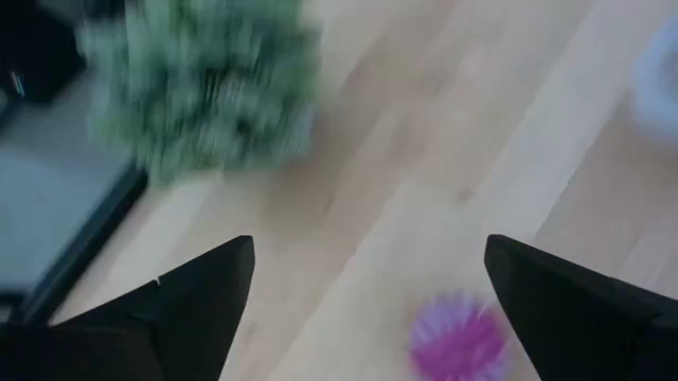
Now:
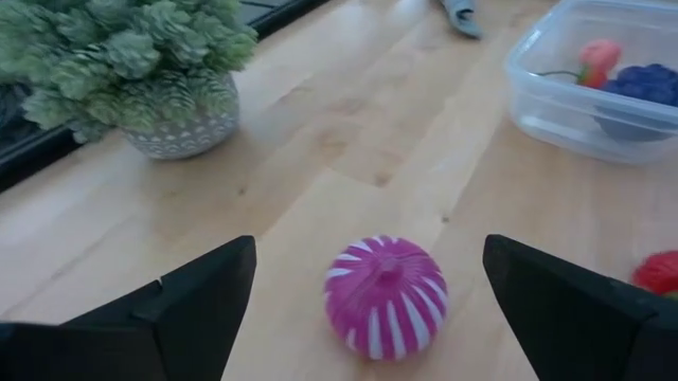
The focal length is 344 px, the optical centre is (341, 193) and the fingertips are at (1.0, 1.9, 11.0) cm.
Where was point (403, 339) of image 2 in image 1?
out of view
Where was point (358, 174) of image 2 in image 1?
[436, 188]
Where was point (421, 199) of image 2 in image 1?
[501, 221]
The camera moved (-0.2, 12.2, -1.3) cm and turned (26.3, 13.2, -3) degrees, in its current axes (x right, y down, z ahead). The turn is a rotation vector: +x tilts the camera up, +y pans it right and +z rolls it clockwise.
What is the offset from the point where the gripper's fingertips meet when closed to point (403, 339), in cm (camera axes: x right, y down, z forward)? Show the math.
Match in image 1: out of view, so can't triangulate
Estimated depth ≈ 13.5 cm
Right of the camera = (x − centre x) × depth / focal length = (403 − 341) × 13.5 / 344 = 2.4 cm
Down from the camera = (y − centre y) × depth / focal length = (339 − 193) × 13.5 / 344 = 5.7 cm
Offset = (right, down, depth) − fingertips = (2.4, 5.7, 13.5) − (1.0, 1.9, 11.0) = (1.4, 3.8, 2.5) cm
Between the fingers? no
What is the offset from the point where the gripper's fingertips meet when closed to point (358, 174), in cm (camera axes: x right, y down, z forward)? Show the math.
Match in image 1: (436, 188)
Lens distortion: small
With the camera's turn undone = (436, 188) rotated by (-26.3, -13.2, 3) degrees = (354, 358)
Parallax in y = 358 − 174 = 184 px
Pixels from centre = 358 − 193 = 165 px
Depth = (focal length × move down − pixels from centre × move ahead) / parallax = (344 × 12.2 − 165 × (-1.3)) / 184 = (4196.8 − (-214.5)) / 184 = 4411.3 / 184 = 24.0 cm
Right of the camera = (x − centre x) × depth / focal length = (358 − 341) × 24.0 / 344 = 1.2 cm
Down from the camera = (y − centre y) × depth / focal length = (174 − 193) × 24.0 / 344 = -1.3 cm
Offset = (right, down, depth) − fingertips = (1.2, -1.3, 24.0) − (1.0, 1.9, 11.0) = (0.2, -3.2, 13.0) cm
Between the fingers? no
